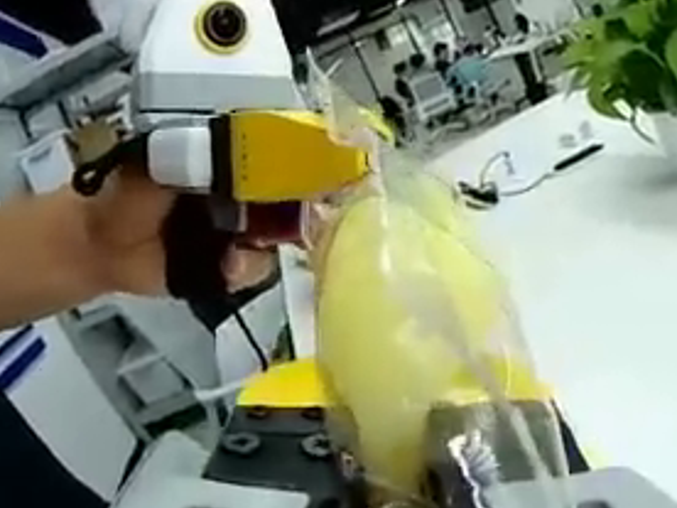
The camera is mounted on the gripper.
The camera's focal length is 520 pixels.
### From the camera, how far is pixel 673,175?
68.2cm.

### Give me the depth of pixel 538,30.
485.1cm.

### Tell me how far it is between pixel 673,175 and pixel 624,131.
34.4cm.

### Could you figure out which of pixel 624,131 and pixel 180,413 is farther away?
Pixel 180,413.

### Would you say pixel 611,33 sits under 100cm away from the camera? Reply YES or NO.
YES.

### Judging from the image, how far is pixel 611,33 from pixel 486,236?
42.2cm.

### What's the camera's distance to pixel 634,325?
46.5cm.

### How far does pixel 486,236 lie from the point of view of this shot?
89.0cm.

